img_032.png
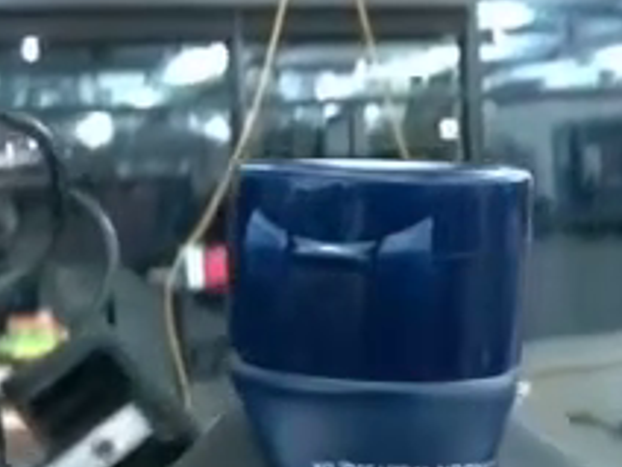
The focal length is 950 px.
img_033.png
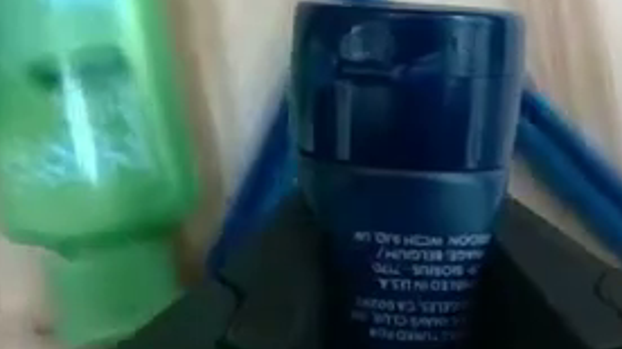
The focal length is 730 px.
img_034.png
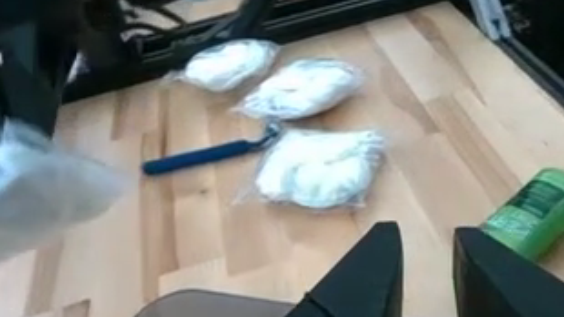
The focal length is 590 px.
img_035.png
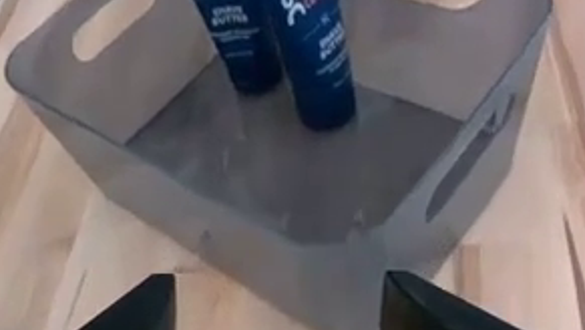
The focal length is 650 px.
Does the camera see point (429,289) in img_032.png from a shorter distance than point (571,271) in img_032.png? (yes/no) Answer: yes
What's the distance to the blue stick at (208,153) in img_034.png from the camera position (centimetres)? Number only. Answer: 49
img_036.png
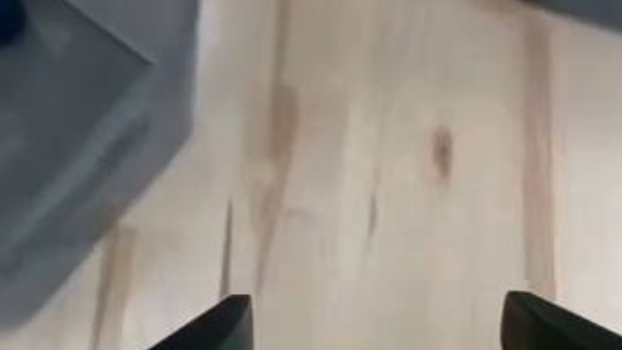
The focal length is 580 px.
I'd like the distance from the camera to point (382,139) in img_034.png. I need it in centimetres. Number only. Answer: 44
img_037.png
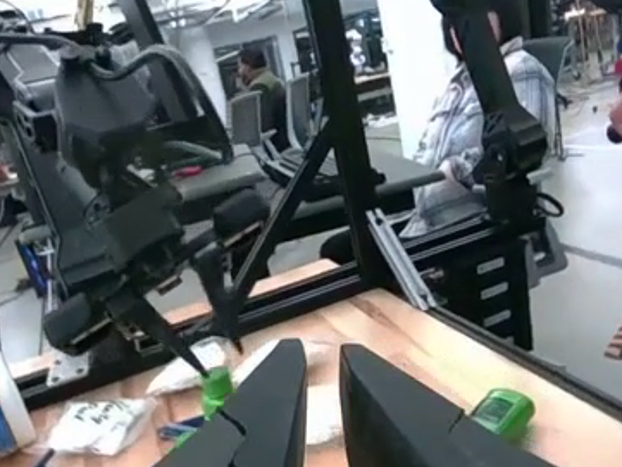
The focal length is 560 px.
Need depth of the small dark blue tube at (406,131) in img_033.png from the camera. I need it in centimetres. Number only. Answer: 8
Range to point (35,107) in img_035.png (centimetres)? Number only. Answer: 27
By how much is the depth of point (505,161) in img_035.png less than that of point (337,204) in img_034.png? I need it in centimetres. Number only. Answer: 13
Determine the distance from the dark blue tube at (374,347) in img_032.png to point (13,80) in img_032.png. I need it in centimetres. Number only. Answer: 473
